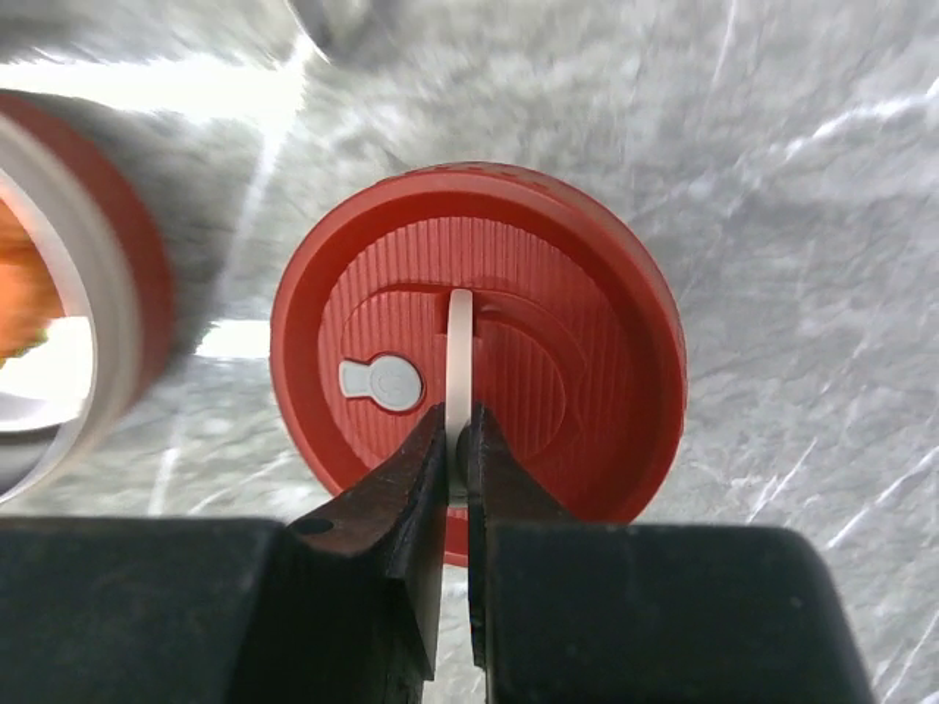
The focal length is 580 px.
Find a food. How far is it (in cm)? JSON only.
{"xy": [31, 304], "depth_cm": 15.0}
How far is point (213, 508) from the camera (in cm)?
21.8
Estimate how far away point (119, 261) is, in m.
0.15
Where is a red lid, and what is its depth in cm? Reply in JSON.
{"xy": [578, 355], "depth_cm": 14.5}
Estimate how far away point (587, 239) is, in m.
0.13
